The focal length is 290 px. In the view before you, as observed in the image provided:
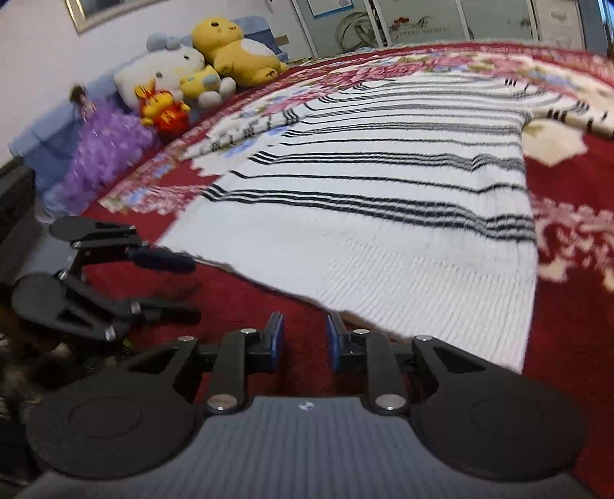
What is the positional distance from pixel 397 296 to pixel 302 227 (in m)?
0.117

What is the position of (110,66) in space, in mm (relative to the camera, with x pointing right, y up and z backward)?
(-1115, 1039, -1067)

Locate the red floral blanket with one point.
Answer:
(568, 315)

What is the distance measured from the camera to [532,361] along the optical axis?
112 millimetres

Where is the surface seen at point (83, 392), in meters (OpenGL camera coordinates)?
(-0.053, -0.034, -0.046)

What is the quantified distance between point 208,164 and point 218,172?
103mm

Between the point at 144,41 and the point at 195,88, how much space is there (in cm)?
70.2

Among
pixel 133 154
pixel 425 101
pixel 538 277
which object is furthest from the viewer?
pixel 133 154

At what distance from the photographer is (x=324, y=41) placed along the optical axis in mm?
2223

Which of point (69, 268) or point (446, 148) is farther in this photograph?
point (446, 148)

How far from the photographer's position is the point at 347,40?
2109 mm

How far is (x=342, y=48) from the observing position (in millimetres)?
2203

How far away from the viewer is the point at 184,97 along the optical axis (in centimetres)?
111.5

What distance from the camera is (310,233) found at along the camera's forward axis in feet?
0.814

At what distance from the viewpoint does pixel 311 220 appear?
26.0 centimetres

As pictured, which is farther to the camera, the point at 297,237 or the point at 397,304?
the point at 297,237

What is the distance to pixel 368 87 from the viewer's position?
0.597 metres

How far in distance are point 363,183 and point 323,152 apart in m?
0.117
